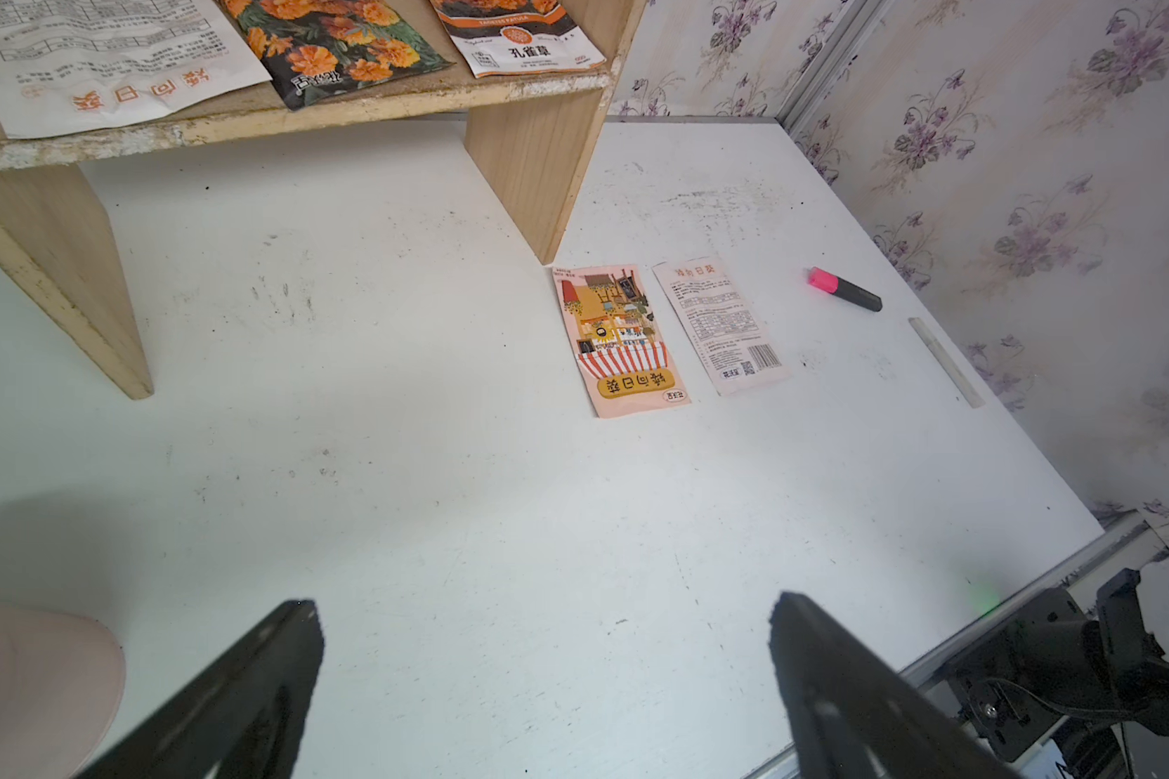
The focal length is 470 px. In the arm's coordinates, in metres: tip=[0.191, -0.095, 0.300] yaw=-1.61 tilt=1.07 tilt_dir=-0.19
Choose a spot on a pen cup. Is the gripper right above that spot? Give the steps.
Pen cup: at (28, 681)
Spot straight below the gripper: (439, 664)
Offset right in the image ≈ -0.184 m
Offset up in the image ≈ -0.009 m
Image right, in the arm's axes = (cos(yaw), sin(yaw)) = (cos(-1.61), sin(-1.61)) = (-0.039, -0.999)
Image up, in the arm's axes = (-sin(yaw), cos(yaw)) = (0.999, -0.039)
Move = offset right × image right + offset up × image up = -0.184 × (-0.039, -0.999) + (-0.009) × (0.999, -0.039) = (-0.002, 0.184) m
Target = tip + move = (0.191, -0.095) + (-0.002, 0.184) = (0.189, 0.089) m
Distance to move = √((-0.002)² + 0.184²) = 0.184 m
Lined up (within 0.02 m)? 0.184 ≥ 0.02, so no
